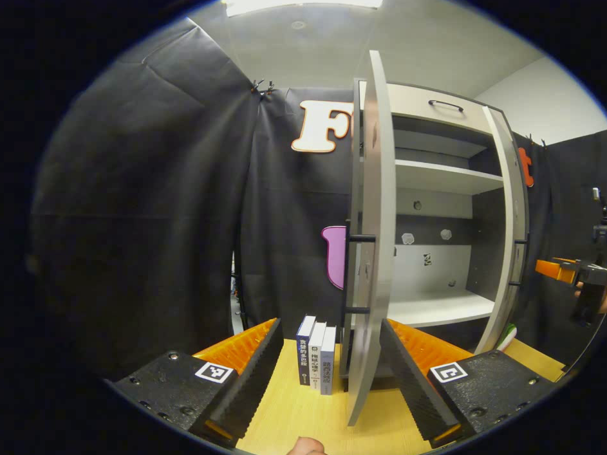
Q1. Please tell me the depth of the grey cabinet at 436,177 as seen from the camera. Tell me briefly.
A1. Looking through the camera, the grey cabinet at 436,177 is about 479 millimetres away.

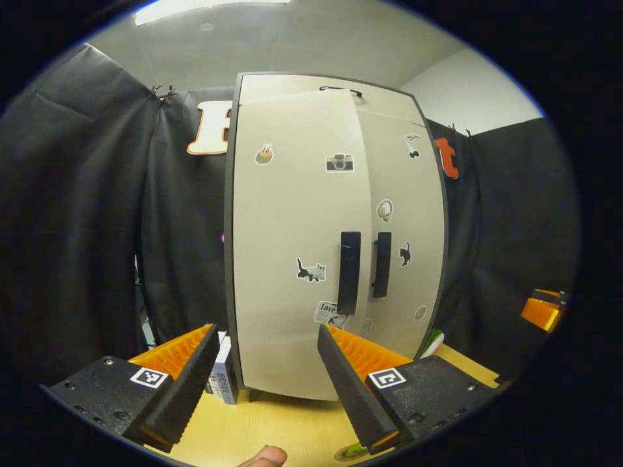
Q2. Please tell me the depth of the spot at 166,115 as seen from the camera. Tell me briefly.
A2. Looking through the camera, the spot at 166,115 is about 574 millimetres away.

